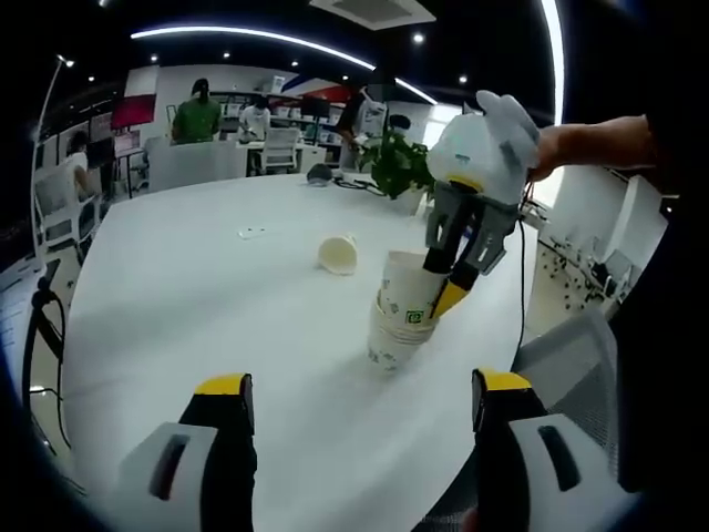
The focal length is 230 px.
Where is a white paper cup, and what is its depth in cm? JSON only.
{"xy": [338, 249], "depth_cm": 43.1}
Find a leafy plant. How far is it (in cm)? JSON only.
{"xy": [400, 169], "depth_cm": 75.9}
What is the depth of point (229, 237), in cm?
48.1
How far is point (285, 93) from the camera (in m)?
4.066
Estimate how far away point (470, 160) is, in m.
0.125
